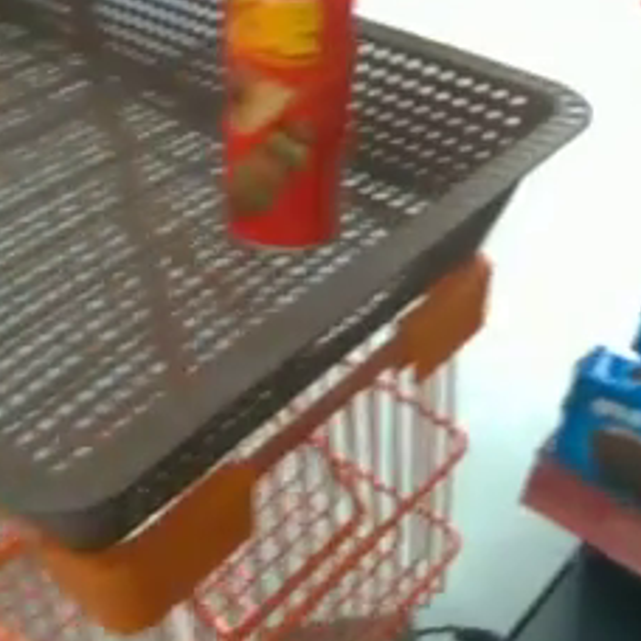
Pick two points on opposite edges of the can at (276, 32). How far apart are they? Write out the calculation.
Physical size ≈ 5.7 cm
Opposite edges: (226, 32), (355, 32)
Size in pixels = 355 - 226 = 129 px
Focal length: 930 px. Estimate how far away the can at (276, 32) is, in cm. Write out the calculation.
Depth = focal length * physical size / size in pixels = 930 * 5.7 / 129 = 41.1 cm
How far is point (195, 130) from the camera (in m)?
0.560
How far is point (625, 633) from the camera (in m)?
0.930
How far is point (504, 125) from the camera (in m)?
0.477
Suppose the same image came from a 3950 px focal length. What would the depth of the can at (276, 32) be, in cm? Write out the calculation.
Depth = focal length * physical size / size in pixels = 3950 * 5.7 / 129 = 174.5 cm
